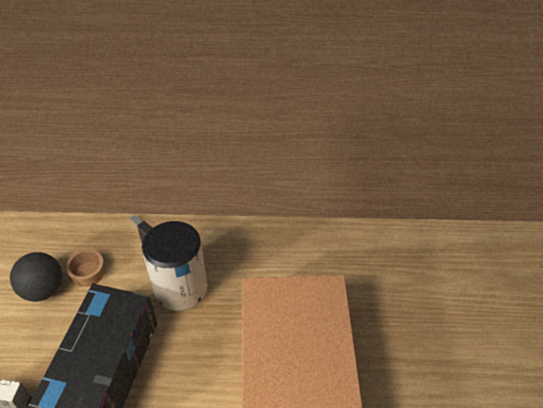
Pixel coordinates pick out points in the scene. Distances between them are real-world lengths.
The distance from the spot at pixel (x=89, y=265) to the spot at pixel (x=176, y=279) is 179 millimetres.
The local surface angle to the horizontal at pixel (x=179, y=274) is 90°.
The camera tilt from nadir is 41°.
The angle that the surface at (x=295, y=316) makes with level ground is 0°.
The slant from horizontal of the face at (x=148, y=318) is 90°.
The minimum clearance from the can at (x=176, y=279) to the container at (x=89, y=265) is 75 millimetres.
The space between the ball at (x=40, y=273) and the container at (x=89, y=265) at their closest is 6 millimetres.
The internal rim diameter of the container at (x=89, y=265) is 42 millimetres.
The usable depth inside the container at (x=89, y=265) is 21 millimetres.
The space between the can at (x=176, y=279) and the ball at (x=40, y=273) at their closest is 121 millimetres.
